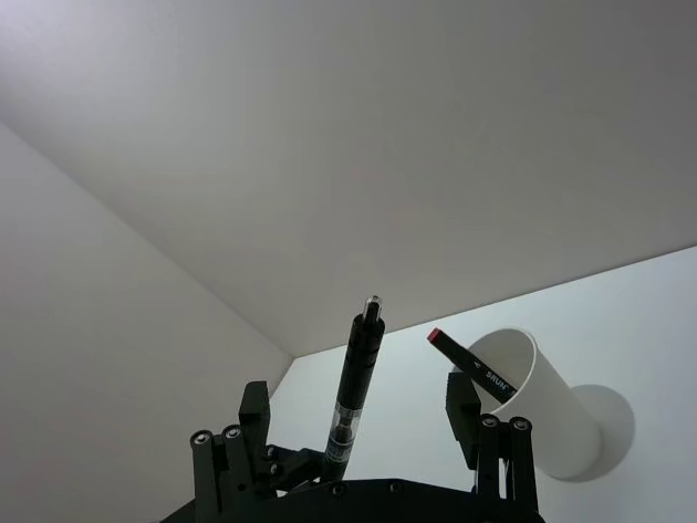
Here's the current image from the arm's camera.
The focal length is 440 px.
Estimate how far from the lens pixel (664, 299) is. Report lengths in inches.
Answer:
Estimated at 16.3 in.
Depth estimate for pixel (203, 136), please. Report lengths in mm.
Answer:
642 mm, roughly.
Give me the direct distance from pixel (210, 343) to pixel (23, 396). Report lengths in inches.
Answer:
13.6 in
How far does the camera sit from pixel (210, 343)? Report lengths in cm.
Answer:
That's 97.3 cm.
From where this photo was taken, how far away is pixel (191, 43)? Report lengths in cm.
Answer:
Its depth is about 53.0 cm.
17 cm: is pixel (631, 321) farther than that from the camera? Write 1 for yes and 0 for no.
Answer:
1
